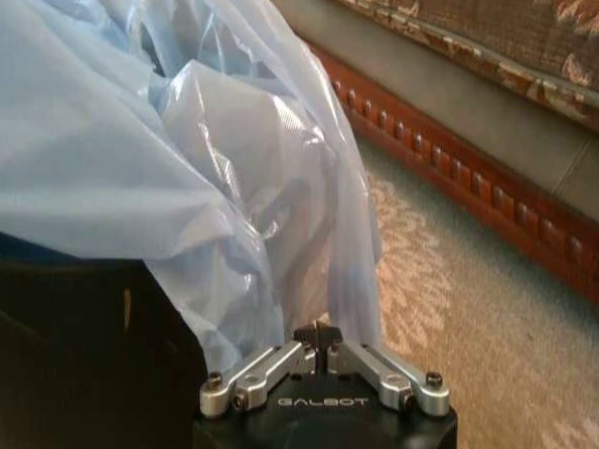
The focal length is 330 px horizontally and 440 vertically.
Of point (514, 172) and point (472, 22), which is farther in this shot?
point (514, 172)

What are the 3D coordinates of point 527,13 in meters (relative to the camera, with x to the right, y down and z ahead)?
(0.291, -0.202, 0.422)

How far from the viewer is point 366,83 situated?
67.4cm

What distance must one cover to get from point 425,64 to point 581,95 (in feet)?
0.812

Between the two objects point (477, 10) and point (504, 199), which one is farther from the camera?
point (504, 199)

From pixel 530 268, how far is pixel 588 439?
0.948ft

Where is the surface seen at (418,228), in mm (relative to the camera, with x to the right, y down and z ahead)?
(245, 5, 680)

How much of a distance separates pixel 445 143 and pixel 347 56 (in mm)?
244

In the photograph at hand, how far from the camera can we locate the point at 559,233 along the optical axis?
0.520 m

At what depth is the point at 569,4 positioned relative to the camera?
15.65 inches

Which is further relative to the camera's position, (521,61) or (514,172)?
(514,172)

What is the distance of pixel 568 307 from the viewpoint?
2.042 ft

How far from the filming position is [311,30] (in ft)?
2.416

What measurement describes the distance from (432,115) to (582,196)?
246 mm

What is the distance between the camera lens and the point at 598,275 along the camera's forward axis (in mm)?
501

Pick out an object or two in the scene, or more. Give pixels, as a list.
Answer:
- black wall (60, 363)

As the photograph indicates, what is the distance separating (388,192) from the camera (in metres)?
0.742

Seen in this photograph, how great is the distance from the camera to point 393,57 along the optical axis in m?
0.634
